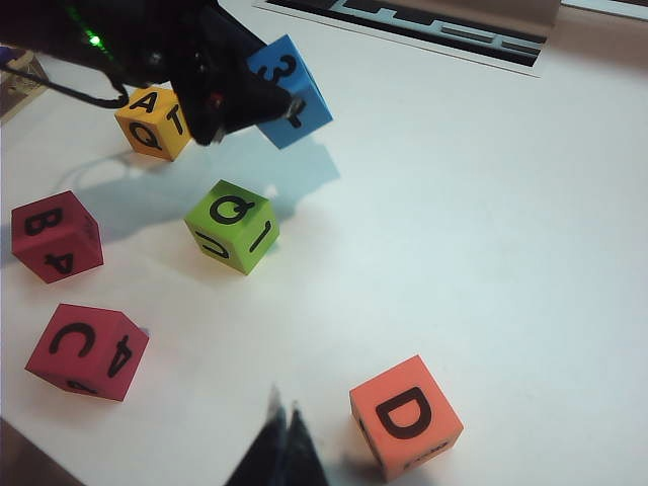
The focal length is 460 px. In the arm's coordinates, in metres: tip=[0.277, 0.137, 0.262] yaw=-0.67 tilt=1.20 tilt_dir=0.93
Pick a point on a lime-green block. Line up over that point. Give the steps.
Lime-green block: at (233, 225)
Spot straight below the gripper: below the picture
Offset right in the picture ≈ -0.088 m
Offset up in the picture ≈ 0.203 m
Picture right, in the arm's axes = (cos(yaw), sin(yaw)) = (cos(-0.67), sin(-0.67)) = (0.784, -0.621)
Picture up, in the arm's axes = (-sin(yaw), cos(yaw)) = (0.621, 0.784)
Move = offset right × picture right + offset up × picture up = -0.088 × (0.784, -0.621) + 0.203 × (0.621, 0.784) = (0.057, 0.214) m
Target = tip + move = (0.277, 0.137) + (0.057, 0.214) = (0.334, 0.351) m
Distance to move = √(0.057² + 0.214²) = 0.221 m
Lined up already (within 0.02 m)? 0.221 ≥ 0.02, so no
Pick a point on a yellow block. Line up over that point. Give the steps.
Yellow block: at (152, 122)
Spot straight below the gripper: below the picture
Offset right in the picture ≈ -0.186 m
Offset up in the picture ≈ 0.331 m
Picture right, in the arm's axes = (cos(yaw), sin(yaw)) = (cos(-0.67), sin(-0.67)) = (0.784, -0.621)
Picture up, in the arm's axes = (-sin(yaw), cos(yaw)) = (0.621, 0.784)
Move = offset right × picture right + offset up × picture up = -0.186 × (0.784, -0.621) + 0.331 × (0.621, 0.784) = (0.060, 0.375) m
Target = tip + move = (0.277, 0.137) + (0.060, 0.375) = (0.337, 0.512) m
Distance to move = √(0.060² + 0.375²) = 0.380 m
Lined up already (within 0.02 m)? 0.380 ≥ 0.02, so no
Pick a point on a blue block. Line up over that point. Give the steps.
Blue block: at (277, 61)
Spot straight below the gripper: below the picture
Offset right in the picture ≈ -0.042 m
Offset up in the picture ≈ 0.272 m
Picture right, in the arm's axes = (cos(yaw), sin(yaw)) = (cos(-0.67), sin(-0.67)) = (0.784, -0.621)
Picture up, in the arm's axes = (-sin(yaw), cos(yaw)) = (0.621, 0.784)
Move = offset right × picture right + offset up × picture up = -0.042 × (0.784, -0.621) + 0.272 × (0.621, 0.784) = (0.136, 0.239) m
Target = tip + move = (0.277, 0.137) + (0.136, 0.239) = (0.413, 0.376) m
Distance to move = √(0.136² + 0.239²) = 0.275 m
Lined up already (within 0.02 m)? 0.275 ≥ 0.02, so no
